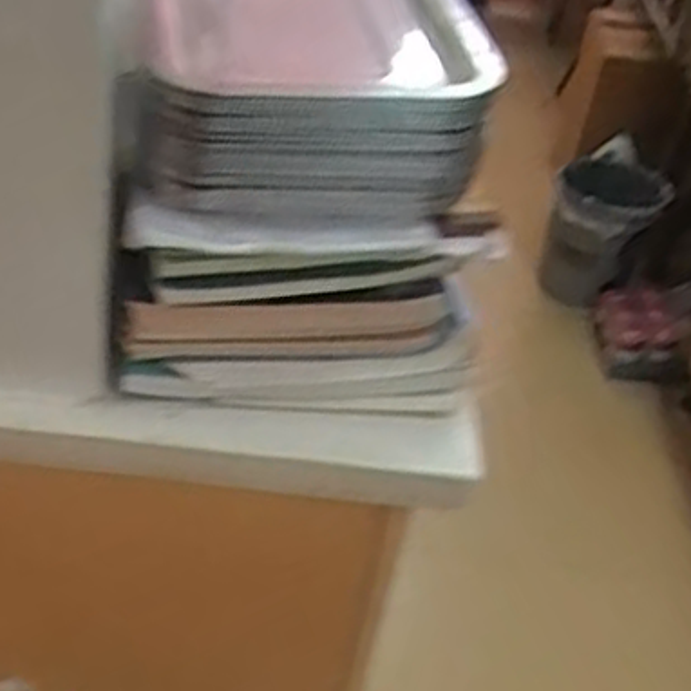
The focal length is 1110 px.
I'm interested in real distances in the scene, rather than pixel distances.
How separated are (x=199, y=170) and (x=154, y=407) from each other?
0.157m

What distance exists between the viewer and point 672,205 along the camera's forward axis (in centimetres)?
254.9

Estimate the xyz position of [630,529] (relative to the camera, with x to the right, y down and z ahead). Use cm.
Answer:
(49.2, 32.5, 200.9)

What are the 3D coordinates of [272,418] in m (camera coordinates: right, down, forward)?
(-0.045, 0.045, 0.670)

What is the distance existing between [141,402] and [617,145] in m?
2.274

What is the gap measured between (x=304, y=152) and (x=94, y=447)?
21.1cm

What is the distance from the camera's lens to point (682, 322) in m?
2.354

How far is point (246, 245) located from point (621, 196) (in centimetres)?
210.7

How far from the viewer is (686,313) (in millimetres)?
2356

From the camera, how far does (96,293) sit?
64.2cm

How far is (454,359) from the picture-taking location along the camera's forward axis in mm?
680

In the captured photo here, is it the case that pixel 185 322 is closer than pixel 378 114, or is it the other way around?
pixel 378 114

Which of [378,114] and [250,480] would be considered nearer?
[378,114]

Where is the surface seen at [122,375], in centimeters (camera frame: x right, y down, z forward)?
(-13.3, 1.8, 64.9)

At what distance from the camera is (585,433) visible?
2.162 meters

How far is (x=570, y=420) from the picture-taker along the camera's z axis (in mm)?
2180

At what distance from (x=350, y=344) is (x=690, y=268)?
7.266 ft

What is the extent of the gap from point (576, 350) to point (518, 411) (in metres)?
0.342

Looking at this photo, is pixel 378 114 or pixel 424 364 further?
pixel 424 364

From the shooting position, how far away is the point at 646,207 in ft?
8.173

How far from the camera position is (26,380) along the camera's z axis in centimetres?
64.3
